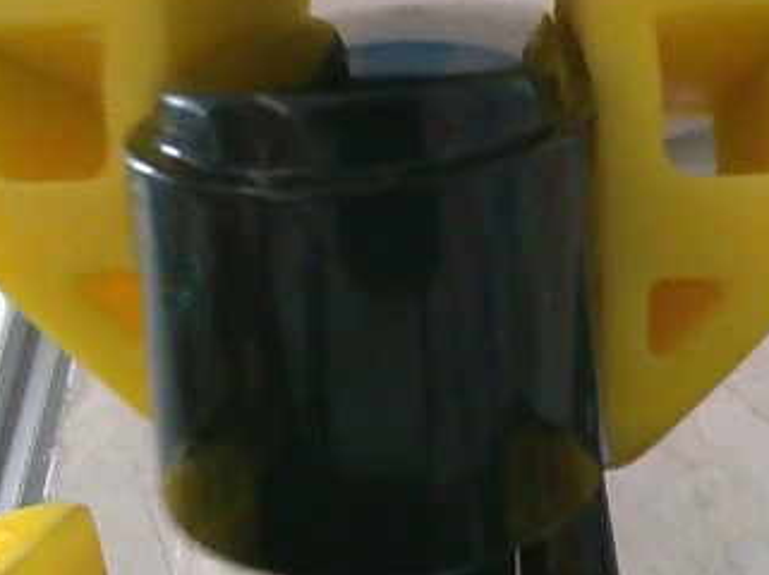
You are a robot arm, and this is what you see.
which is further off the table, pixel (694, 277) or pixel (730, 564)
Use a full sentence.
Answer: Of pixel (694, 277) and pixel (730, 564), pixel (694, 277) is higher.
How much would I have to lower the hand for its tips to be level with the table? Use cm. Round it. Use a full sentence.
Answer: The fingertips are 18 centimetres off the table.
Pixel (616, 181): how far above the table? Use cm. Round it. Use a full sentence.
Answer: Pixel (616, 181) is 22 centimetres above the table.
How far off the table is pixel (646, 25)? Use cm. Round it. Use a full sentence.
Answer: Pixel (646, 25) is 23 centimetres above the table.
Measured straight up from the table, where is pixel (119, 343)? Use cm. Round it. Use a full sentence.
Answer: Pixel (119, 343) is 21 centimetres above the table.
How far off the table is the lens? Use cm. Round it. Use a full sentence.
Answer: The lens's height over the table is 27 centimetres.
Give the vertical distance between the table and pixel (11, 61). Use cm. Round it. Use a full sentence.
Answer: Relative to the table, the height of pixel (11, 61) is 23 centimetres.
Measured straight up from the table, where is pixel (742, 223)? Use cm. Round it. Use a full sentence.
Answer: Relative to the table, the height of pixel (742, 223) is 22 centimetres.
